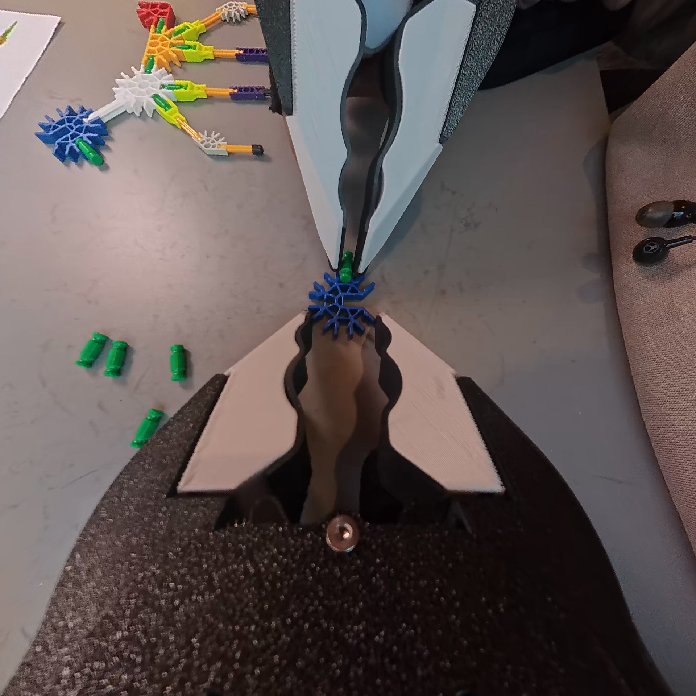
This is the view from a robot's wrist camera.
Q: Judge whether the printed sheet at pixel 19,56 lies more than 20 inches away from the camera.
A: no
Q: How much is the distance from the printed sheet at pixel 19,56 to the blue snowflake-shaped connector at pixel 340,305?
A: 11.2 inches
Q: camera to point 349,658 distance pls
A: 1.5 inches
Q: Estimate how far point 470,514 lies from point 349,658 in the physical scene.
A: 1.3 inches
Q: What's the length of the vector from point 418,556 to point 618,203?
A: 8.6 inches
